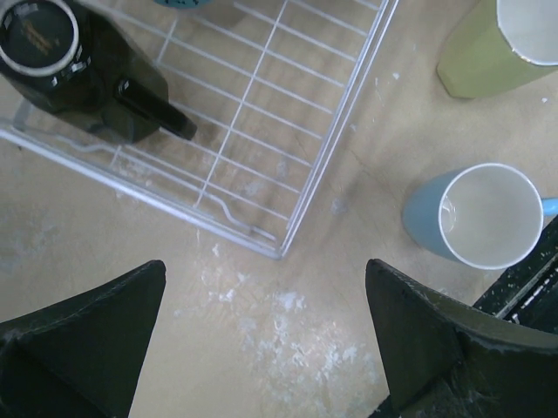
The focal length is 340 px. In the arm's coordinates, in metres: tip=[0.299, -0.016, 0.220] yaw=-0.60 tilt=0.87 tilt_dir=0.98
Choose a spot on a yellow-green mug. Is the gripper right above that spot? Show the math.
Yellow-green mug: at (502, 48)
Going straight down, the gripper lands at: (275, 243)
Offset right in the image ≈ 0.172 m
Offset up in the image ≈ 0.152 m
Image right, in the arm's axes = (cos(yaw), sin(yaw)) = (cos(-0.60), sin(-0.60)) = (0.825, -0.565)
Image up, in the arm's axes = (-sin(yaw), cos(yaw)) = (0.565, 0.825)
Move = offset right × image right + offset up × image up = 0.172 × (0.825, -0.565) + 0.152 × (0.565, 0.825) = (0.228, 0.028) m
New position = tip + move = (0.299, -0.016) + (0.228, 0.028) = (0.527, 0.012) m
Distance to move = √(0.228² + 0.028²) = 0.230 m
Lined up (within 0.02 m)? 0.230 ≥ 0.02, so no
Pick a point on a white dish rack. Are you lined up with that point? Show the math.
White dish rack: at (268, 83)
Going straight down, the gripper lands at: (275, 243)
Offset right in the image ≈ -0.008 m
Offset up in the image ≈ 0.165 m
Image right, in the arm's axes = (cos(yaw), sin(yaw)) = (cos(-0.60), sin(-0.60)) = (0.825, -0.565)
Image up, in the arm's axes = (-sin(yaw), cos(yaw)) = (0.565, 0.825)
Move = offset right × image right + offset up × image up = -0.008 × (0.825, -0.565) + 0.165 × (0.565, 0.825) = (0.087, 0.141) m
New position = tip + move = (0.299, -0.016) + (0.087, 0.141) = (0.386, 0.125) m
Distance to move = √(0.087² + 0.141²) = 0.166 m
Lined up (within 0.02 m)? 0.166 ≥ 0.02, so no
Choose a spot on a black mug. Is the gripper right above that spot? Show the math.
Black mug: at (66, 57)
Going straight down, the gripper lands at: (275, 243)
Offset right in the image ≈ -0.115 m
Offset up in the image ≈ 0.115 m
Image right, in the arm's axes = (cos(yaw), sin(yaw)) = (cos(-0.60), sin(-0.60)) = (0.825, -0.565)
Image up, in the arm's axes = (-sin(yaw), cos(yaw)) = (0.565, 0.825)
Move = offset right × image right + offset up × image up = -0.115 × (0.825, -0.565) + 0.115 × (0.565, 0.825) = (-0.030, 0.160) m
New position = tip + move = (0.299, -0.016) + (-0.030, 0.160) = (0.269, 0.144) m
Distance to move = √((-0.030)² + 0.160²) = 0.163 m
Lined up (within 0.02 m)? 0.163 ≥ 0.02, so no
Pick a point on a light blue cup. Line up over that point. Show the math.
Light blue cup: at (477, 215)
Going straight down, the gripper lands at: (275, 243)
Offset right in the image ≈ 0.202 m
Offset up in the image ≈ 0.028 m
Image right, in the arm's axes = (cos(yaw), sin(yaw)) = (cos(-0.60), sin(-0.60)) = (0.825, -0.565)
Image up, in the arm's axes = (-sin(yaw), cos(yaw)) = (0.565, 0.825)
Move = offset right × image right + offset up × image up = 0.202 × (0.825, -0.565) + 0.028 × (0.565, 0.825) = (0.182, -0.091) m
New position = tip + move = (0.299, -0.016) + (0.182, -0.091) = (0.481, -0.107) m
Distance to move = √(0.182² + (-0.091)²) = 0.203 m
Lined up before moving (within 0.02 m)? 0.203 ≥ 0.02, so no
